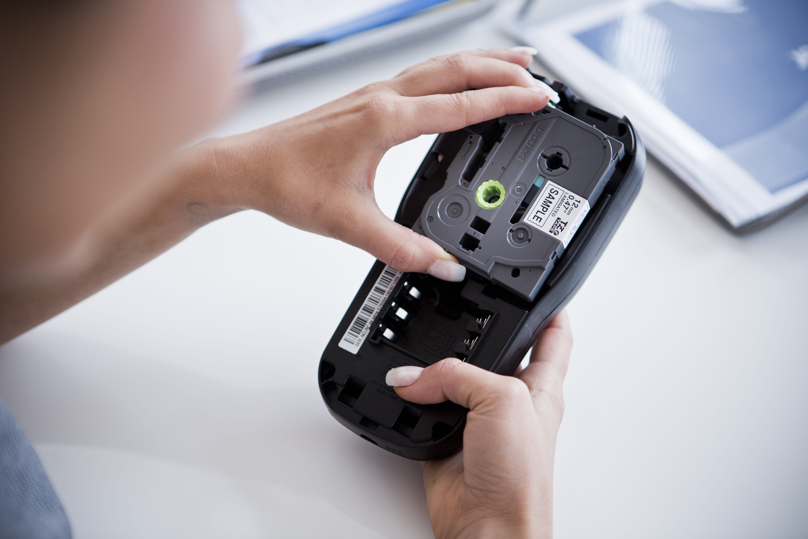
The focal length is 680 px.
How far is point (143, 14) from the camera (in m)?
0.18
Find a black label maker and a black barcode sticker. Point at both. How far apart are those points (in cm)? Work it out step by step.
Black label maker: at (505, 252), depth ≈ 30.6 cm
Black barcode sticker: at (369, 310), depth ≈ 31.4 cm
Offset in the image plane ≈ 6.7 cm
Depth offset = 31.4 − 30.6 = 0.8 cm
Distance = √(offset in the image plane² + depth offset²) = √(6.7² + 0.8²) = 6.7 cm
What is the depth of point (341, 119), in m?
0.31
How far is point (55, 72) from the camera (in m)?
0.18
